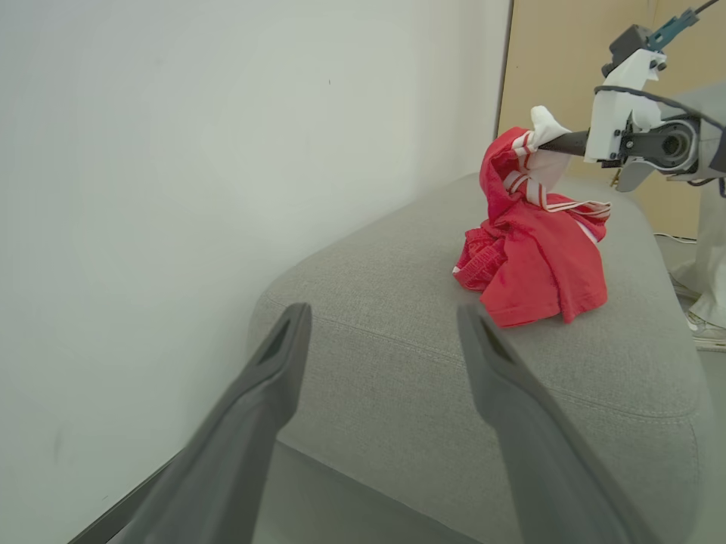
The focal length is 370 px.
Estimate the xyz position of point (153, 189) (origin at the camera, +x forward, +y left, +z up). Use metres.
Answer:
(0.457, 0.248, 0.099)

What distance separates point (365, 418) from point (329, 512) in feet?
0.779

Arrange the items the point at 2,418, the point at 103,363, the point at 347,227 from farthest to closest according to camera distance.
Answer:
the point at 347,227
the point at 103,363
the point at 2,418

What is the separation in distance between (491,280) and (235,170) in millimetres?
394

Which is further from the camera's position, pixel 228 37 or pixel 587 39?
pixel 587 39

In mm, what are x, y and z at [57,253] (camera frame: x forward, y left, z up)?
(389, 311, 19)

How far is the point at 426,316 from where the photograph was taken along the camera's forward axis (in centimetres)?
38.2

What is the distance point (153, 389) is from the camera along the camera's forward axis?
52.0 centimetres

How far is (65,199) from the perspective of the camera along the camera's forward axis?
385mm

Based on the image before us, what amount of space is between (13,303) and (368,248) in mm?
391

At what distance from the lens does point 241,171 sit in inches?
21.85

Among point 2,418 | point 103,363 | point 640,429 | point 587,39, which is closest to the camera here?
point 640,429

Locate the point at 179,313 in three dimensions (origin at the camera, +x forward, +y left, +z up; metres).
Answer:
(0.529, 0.254, -0.058)

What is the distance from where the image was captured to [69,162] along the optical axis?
1.247 feet

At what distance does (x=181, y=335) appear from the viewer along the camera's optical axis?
0.537m

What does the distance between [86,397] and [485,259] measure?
491mm

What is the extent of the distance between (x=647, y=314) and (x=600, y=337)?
7.9cm

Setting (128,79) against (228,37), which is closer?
(128,79)

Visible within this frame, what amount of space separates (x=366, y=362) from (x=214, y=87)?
39.8cm

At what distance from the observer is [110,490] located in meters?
0.496

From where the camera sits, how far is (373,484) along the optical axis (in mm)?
405

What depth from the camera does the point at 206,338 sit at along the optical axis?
576 mm

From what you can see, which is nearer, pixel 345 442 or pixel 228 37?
pixel 345 442
